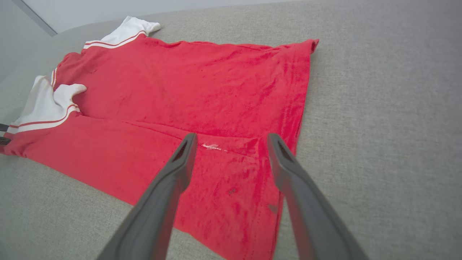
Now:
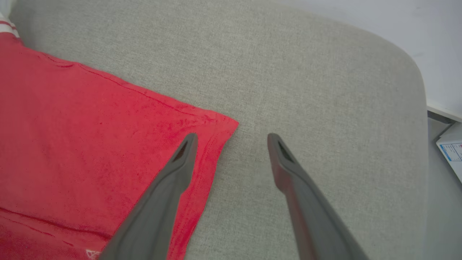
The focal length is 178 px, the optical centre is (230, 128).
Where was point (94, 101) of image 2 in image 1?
[194, 58]
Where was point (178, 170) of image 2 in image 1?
on the gripper
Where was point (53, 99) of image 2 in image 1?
[162, 64]
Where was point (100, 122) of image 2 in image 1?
[200, 70]
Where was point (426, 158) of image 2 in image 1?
out of view
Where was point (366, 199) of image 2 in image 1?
out of view
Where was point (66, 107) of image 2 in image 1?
[173, 66]
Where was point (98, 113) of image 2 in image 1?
[198, 64]
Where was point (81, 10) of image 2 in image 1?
[178, 15]
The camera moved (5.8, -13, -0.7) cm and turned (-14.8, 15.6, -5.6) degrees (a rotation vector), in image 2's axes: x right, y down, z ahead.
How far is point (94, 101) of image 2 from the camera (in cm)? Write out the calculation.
Match in image 1: (194, 58)
Lens distortion: small
Corrected for the turn = (194, 58) rotated by (14.8, -15.6, 5.6) degrees = (140, -22)
Parallax in y = -22 - 101 = -123 px
Pixels from centre = -22 - 128 = -150 px
Depth = (focal length * move down - pixels from centre * move ahead) / parallax = (178 * (-13) - (-150) * (-0.7)) / (-123) = (-2314 - 105) / (-123) = -2419 / (-123) = 19.7 cm
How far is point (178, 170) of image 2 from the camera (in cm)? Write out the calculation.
Match in image 1: it moves with the camera, so can't triangulate
Depth ~ 8.2 cm
